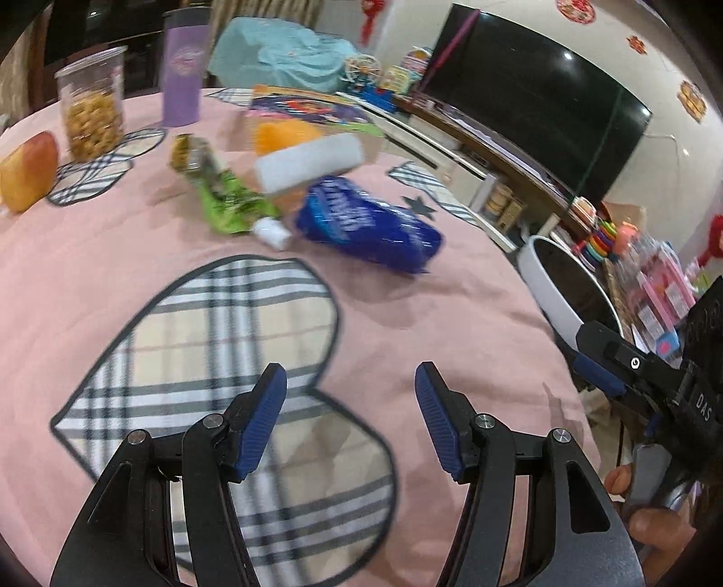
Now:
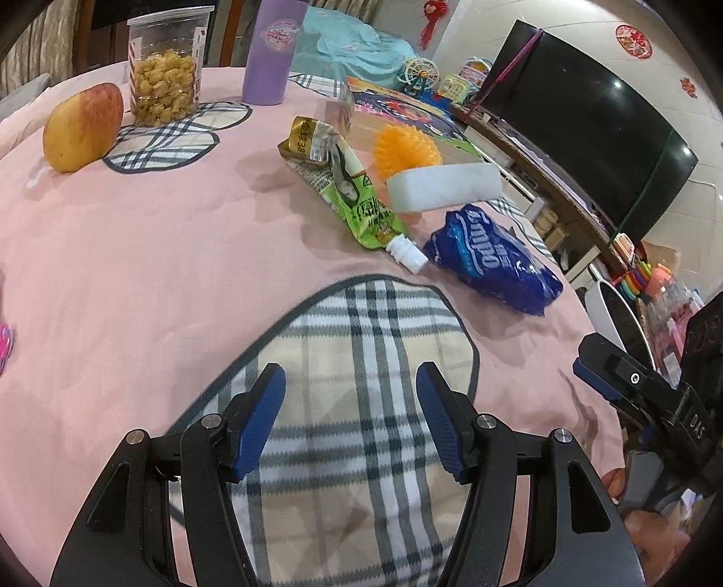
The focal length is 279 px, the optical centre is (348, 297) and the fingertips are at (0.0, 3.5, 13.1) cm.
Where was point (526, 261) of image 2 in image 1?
[392, 218]
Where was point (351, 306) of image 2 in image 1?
[209, 284]
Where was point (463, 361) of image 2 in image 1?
[320, 324]
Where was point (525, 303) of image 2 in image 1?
[398, 261]
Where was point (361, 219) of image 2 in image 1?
[224, 210]
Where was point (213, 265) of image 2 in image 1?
[110, 267]
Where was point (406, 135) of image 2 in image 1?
[278, 128]
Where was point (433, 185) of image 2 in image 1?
[282, 166]
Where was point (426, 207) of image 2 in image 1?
[281, 186]
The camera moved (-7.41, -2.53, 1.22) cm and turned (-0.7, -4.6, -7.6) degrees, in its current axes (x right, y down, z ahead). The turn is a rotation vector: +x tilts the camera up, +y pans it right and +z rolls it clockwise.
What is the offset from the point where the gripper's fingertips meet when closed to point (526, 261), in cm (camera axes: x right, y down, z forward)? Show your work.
In image 1: (392, 218)
Lens distortion: too large to triangulate
Estimated depth ≈ 16.5 cm
Right of the camera ≈ 12.4 cm
Down from the camera ≈ -2.5 cm
Offset = (right, down, depth) - fingertips = (12.4, -2.5, 16.5) - (0.0, 3.5, 13.1) = (12.4, -6.0, 3.4) cm
Between the fingers? no
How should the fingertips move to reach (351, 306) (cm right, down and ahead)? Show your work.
In image 1: (209, 284)
Lens distortion: too large to triangulate
Estimated depth ≈ 15.5 cm
Right of the camera = (x - centre x) × depth / focal length = (351 - 348) × 15.5 / 279 = 0.2 cm
Down from the camera = (y - centre y) × depth / focal length = (306 - 297) × 15.5 / 279 = 0.5 cm
Offset = (right, down, depth) - fingertips = (0.2, 0.5, 15.5) - (0.0, 3.5, 13.1) = (0.2, -3.0, 2.4) cm
Between the fingers? no
